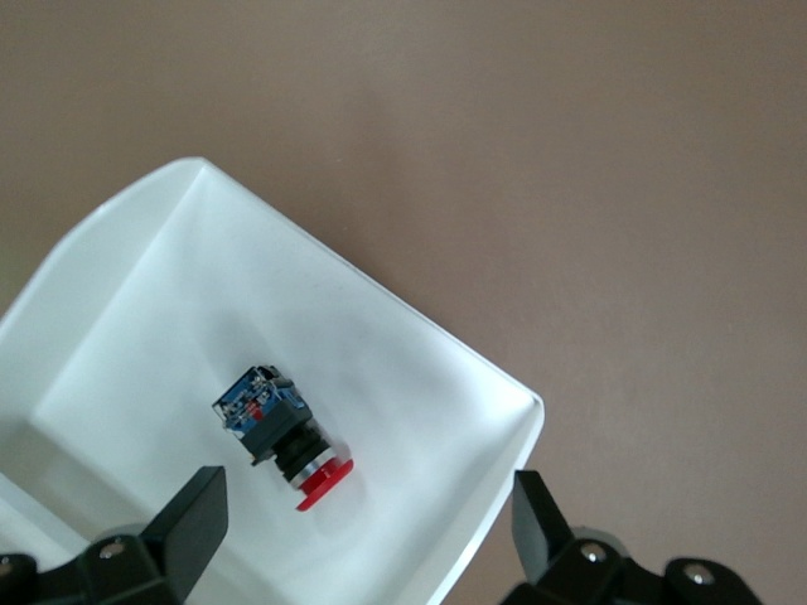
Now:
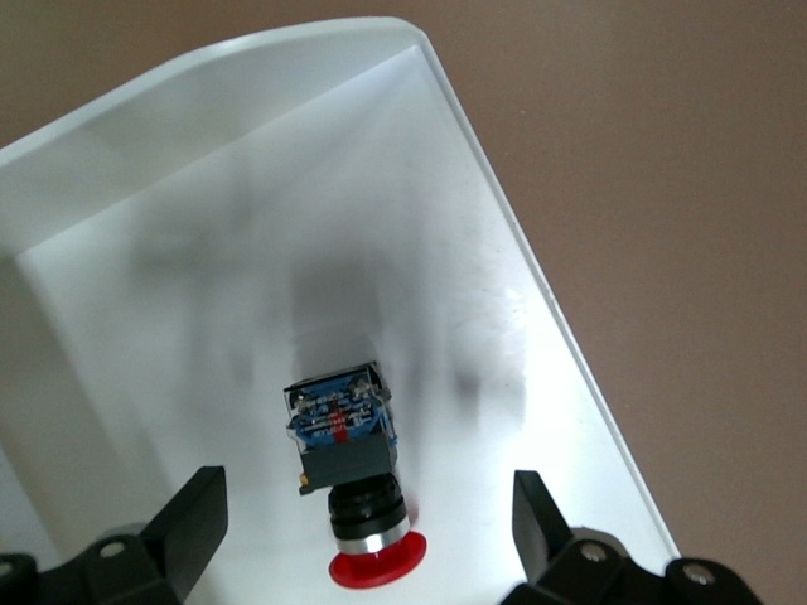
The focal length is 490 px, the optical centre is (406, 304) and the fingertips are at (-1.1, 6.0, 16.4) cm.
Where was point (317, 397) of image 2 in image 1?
[232, 400]
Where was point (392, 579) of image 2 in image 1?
[330, 486]
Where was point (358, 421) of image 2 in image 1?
[263, 400]
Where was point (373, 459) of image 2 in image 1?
[284, 419]
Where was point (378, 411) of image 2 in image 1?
[273, 389]
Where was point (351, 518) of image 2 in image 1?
[289, 461]
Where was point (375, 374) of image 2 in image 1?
[265, 370]
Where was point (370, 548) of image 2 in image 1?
[309, 474]
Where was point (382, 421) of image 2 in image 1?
[279, 394]
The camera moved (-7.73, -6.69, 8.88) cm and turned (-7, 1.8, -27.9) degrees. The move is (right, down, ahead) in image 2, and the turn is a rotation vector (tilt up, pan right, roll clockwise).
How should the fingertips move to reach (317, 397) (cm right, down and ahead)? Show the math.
Same point in image 1: (232, 400)
Lens distortion: small
With the camera's turn undone = (232, 400) rotated by (7, -1.8, 27.9) degrees = (205, 246)
Shift in y = 246 - 397 = -151 px
Pixels from centre = 246 - 304 = -58 px
Depth = (focal length * move down - pixels from centre * move ahead) / shift = (490 * (-6.69) - (-58) * 8.88) / (-151) = (-3278.1 - (-515.04)) / (-151) = -2763.06 / (-151) = 18.3 cm
Right of the camera = (x - centre x) * depth / focal length = (317 - 406) * 18.3 / 490 = -3.3 cm
Down from the camera = (y - centre y) * depth / focal length = (397 - 304) * 18.3 / 490 = 3.5 cm
From the fingertips = (right, down, depth) - fingertips = (-3.3, 3.5, 18.3) - (-1.1, 6.0, 16.4) = (-2.2, -2.5, 1.9) cm
Between the fingers? no
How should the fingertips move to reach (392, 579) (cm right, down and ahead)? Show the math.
Same point in image 1: (330, 486)
Lens distortion: small
With the camera's turn undone = (330, 486) rotated by (7, -1.8, 27.9) degrees = (257, 366)
Shift in y = 366 - 579 = -213 px
Pixels from centre = 366 - 304 = 62 px
Depth = (focal length * move down - pixels from centre * move ahead) / shift = (490 * (-6.69) - 62 * 8.88) / (-213) = (-3278.1 - 550.56) / (-213) = -3828.66 / (-213) = 18.0 cm
Right of the camera = (x - centre x) * depth / focal length = (392 - 406) * 18.0 / 490 = -0.5 cm
Down from the camera = (y - centre y) * depth / focal length = (579 - 304) * 18.0 / 490 = 10.1 cm
From the fingertips = (right, down, depth) - fingertips = (-0.5, 10.1, 18.0) - (-1.1, 6.0, 16.4) = (0.6, 4.1, 1.6) cm
Between the fingers? no
